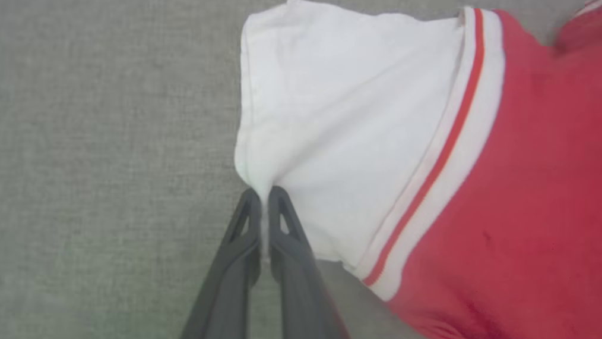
1. Give me the direct distance from point [512, 229] to point [572, 308].
Options: 4.6 cm | 3.0 cm
4.6 cm
2. Estimate the real-world distance between point [600, 106] and point [217, 110].
Options: 19.6 cm | 6.1 cm | 10.9 cm | 35.2 cm
19.6 cm
3. From the viewpoint of this shot, is point [572, 308] under 9 cm away?
Options: No | Yes
No
4. For the log: distance between point [378, 310] and point [12, 157]?
Options: 30.5 cm | 11.7 cm | 7.2 cm | 18.9 cm
18.9 cm
